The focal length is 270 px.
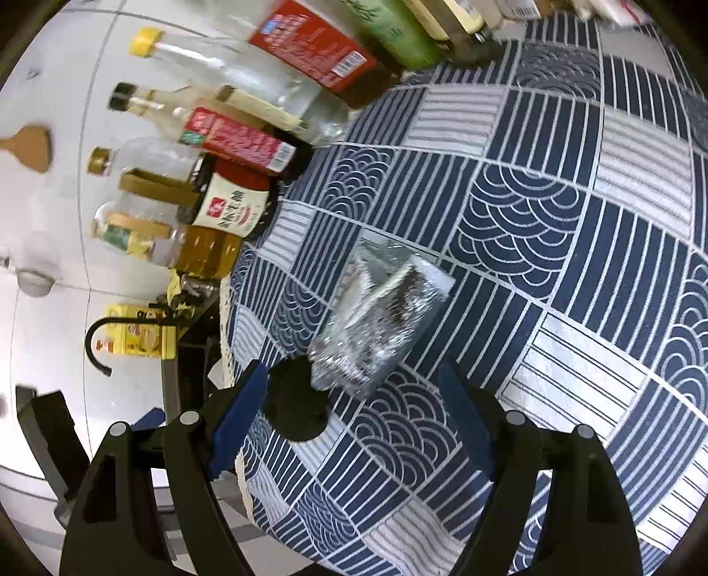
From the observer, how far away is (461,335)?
0.494ft

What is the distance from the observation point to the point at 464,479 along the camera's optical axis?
0.128 meters

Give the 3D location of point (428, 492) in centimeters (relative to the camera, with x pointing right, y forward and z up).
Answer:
(5.3, 14.2, -13.3)

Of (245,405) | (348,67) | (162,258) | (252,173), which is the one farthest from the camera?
(162,258)

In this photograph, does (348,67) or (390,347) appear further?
(348,67)

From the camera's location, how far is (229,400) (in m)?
0.082

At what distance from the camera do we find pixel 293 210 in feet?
0.967

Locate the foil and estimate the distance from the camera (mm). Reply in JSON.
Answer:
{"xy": [376, 319], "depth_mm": 136}

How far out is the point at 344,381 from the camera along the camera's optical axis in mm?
156

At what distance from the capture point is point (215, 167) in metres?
0.262

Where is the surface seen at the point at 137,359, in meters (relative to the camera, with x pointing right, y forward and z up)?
(-0.645, 0.625, -0.198)

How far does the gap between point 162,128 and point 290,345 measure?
269mm

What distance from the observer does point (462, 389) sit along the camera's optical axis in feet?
0.286

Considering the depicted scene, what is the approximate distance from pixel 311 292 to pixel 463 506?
0.216 m

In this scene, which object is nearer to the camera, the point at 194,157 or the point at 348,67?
the point at 348,67

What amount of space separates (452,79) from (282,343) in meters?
0.305

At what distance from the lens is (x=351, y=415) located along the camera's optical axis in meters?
0.199

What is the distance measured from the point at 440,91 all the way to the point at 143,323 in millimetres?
775
